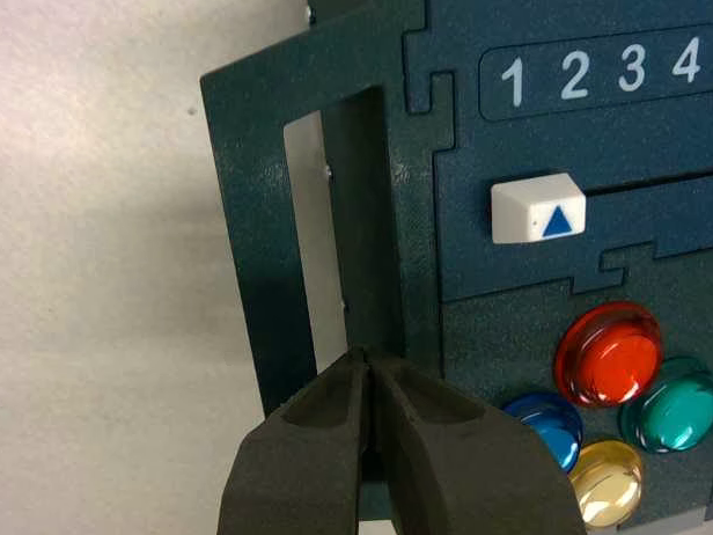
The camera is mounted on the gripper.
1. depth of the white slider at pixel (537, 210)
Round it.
Around 11 cm
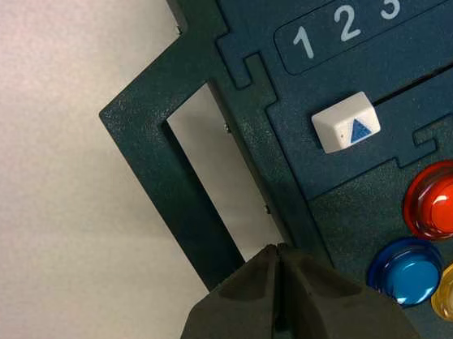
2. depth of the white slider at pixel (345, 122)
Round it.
Around 11 cm
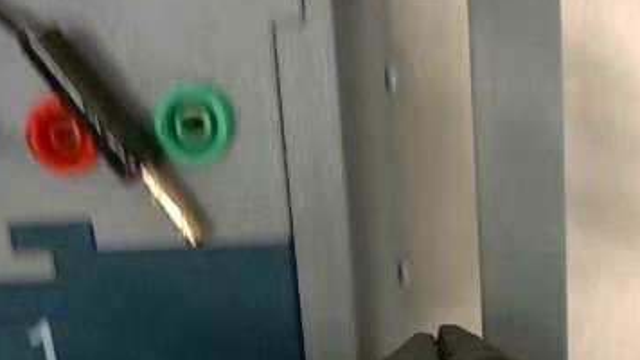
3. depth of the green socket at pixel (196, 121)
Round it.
Around 14 cm
